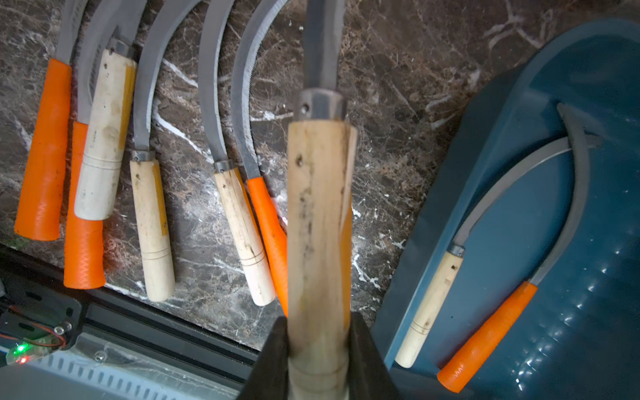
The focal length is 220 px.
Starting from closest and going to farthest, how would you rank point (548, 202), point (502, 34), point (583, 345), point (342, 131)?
point (342, 131)
point (502, 34)
point (548, 202)
point (583, 345)

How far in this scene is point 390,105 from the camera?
0.201 metres

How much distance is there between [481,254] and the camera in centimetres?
23.3

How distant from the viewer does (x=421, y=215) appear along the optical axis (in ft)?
0.682

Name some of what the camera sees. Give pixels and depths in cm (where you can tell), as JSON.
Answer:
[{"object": "table", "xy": [398, 87], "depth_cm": 19.7}, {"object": "tray", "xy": [609, 62]}]

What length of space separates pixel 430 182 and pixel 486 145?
82 mm

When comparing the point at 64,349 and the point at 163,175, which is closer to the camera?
the point at 163,175

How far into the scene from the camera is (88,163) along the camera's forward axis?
17.9 cm

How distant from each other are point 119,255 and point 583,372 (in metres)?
0.501

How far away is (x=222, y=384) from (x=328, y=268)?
0.304m

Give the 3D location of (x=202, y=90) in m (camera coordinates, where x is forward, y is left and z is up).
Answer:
(0.192, 0.100, 0.086)

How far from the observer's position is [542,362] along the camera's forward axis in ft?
0.877

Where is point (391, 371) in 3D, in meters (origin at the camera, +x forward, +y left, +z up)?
(0.266, -0.086, -0.191)

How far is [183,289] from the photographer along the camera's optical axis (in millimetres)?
244

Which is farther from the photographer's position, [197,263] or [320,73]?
[197,263]

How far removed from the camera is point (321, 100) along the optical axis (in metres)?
0.065

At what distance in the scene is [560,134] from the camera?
20.7 centimetres

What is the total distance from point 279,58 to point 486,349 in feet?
1.138
